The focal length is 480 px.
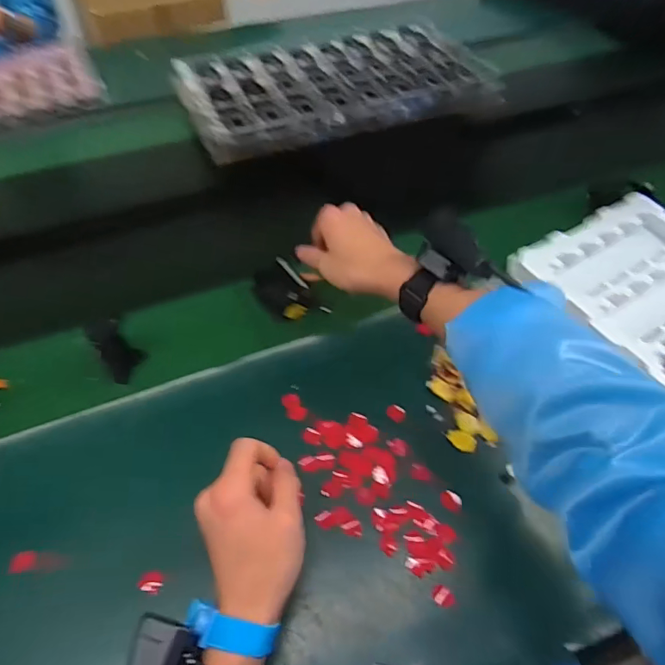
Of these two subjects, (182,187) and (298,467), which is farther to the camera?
(182,187)

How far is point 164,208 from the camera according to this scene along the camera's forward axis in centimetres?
76.0

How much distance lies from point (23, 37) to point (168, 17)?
333 millimetres

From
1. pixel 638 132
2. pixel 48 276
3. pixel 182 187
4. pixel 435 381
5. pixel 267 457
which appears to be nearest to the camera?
pixel 267 457

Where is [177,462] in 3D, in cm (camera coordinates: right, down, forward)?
(-14.8, 12.4, 44.9)

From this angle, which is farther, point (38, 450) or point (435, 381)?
point (435, 381)

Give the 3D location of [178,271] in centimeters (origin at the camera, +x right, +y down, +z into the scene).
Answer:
(-25.9, -10.0, 80.2)

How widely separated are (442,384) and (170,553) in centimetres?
31.5

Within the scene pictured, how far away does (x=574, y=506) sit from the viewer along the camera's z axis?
32.5 centimetres

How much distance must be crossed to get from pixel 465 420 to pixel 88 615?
1.262 ft

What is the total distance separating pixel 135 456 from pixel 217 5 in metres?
1.191

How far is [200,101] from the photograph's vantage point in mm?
802

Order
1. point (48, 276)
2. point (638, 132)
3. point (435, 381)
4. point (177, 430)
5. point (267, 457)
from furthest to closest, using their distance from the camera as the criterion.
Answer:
1. point (638, 132)
2. point (48, 276)
3. point (435, 381)
4. point (177, 430)
5. point (267, 457)

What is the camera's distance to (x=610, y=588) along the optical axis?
0.312 meters

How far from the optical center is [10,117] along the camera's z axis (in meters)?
0.866

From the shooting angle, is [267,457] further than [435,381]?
No

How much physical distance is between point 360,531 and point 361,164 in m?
0.711

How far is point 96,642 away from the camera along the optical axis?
14.86 inches

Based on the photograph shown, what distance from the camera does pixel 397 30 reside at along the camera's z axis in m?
1.004

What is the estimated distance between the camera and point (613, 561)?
307 mm

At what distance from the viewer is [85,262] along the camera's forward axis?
0.719m

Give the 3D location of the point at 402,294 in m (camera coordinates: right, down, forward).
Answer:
(0.062, -0.033, 0.437)

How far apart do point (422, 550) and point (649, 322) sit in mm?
387
